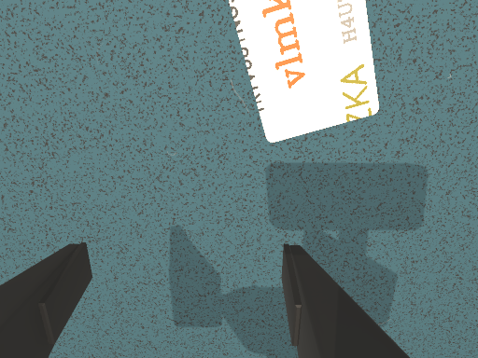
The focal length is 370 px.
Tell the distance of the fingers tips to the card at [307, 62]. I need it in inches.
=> 3.9
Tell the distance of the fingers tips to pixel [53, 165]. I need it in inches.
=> 4.0
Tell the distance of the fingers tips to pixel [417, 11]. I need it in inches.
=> 5.4
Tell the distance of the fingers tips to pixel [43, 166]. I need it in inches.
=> 4.1
